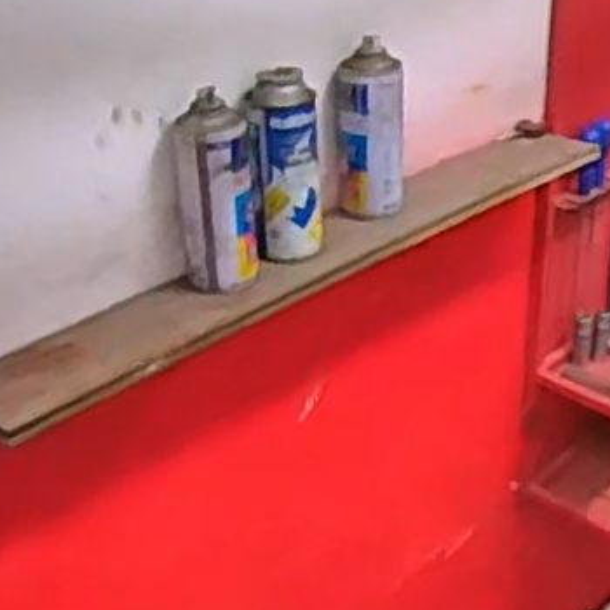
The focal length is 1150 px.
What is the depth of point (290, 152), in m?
1.044
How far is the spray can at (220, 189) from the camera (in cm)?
101.8
